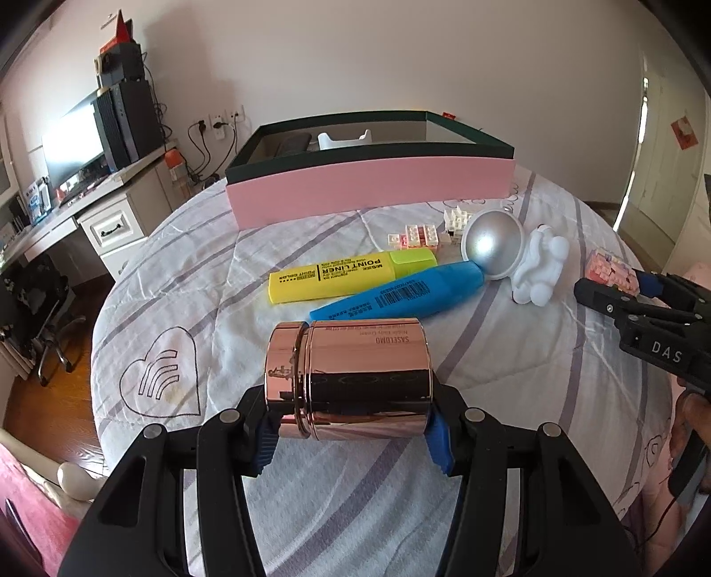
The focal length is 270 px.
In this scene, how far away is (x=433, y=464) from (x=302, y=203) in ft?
0.694

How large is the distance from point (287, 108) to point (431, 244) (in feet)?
4.092

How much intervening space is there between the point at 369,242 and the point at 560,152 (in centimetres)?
215.2

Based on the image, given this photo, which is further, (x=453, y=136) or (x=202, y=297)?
(x=453, y=136)

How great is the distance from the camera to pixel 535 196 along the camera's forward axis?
0.813 ft

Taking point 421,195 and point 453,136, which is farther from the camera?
point 453,136

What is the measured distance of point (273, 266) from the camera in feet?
0.606

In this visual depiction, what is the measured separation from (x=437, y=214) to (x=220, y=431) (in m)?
0.223

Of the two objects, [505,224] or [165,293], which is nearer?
[505,224]

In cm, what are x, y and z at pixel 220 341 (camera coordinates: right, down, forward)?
(-7.2, 2.8, 13.9)

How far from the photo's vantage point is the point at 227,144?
1082mm

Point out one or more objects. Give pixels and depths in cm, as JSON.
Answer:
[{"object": "silver dome", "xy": [511, 258], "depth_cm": 13.9}, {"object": "shiny rose-gold jar", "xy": [351, 382], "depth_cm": 8.1}, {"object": "yellow highlighter", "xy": [351, 275], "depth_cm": 15.6}, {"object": "white striped sheet", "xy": [178, 311], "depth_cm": 15.8}, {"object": "blue highlighter", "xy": [400, 295], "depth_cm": 13.9}]

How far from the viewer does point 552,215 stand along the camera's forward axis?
21.6 cm

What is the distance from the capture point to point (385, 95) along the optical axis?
3.495 ft

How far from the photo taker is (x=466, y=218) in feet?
0.587

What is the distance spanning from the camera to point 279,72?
90.8 cm

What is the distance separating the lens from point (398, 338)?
0.089 m

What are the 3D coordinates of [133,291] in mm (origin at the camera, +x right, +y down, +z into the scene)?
(-180, 0, 177)
